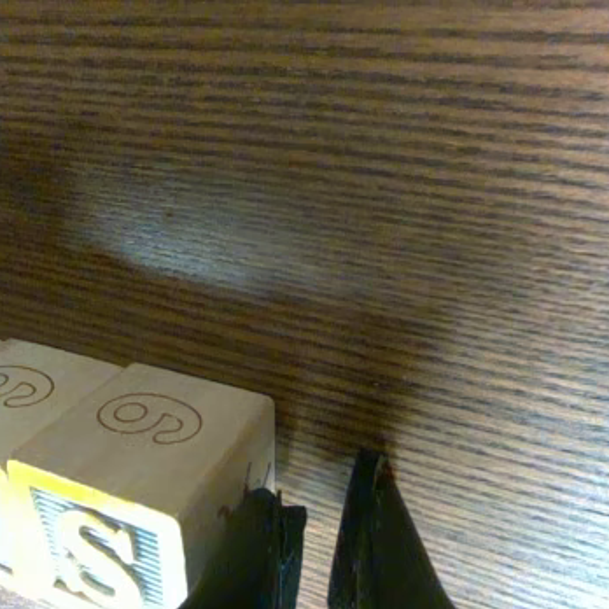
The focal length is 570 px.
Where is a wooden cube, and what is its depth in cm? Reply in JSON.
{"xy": [135, 473], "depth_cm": 8.1}
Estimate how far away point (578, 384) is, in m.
0.08
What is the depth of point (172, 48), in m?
0.08
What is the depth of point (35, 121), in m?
0.10
